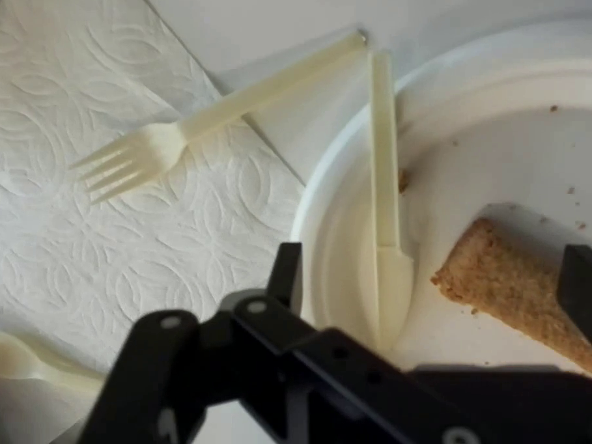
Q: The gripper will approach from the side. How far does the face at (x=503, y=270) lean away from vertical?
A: 76°
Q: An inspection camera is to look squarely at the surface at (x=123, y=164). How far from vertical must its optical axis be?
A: 2°
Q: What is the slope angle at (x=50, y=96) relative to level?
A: 1°
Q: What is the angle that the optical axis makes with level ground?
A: 63°
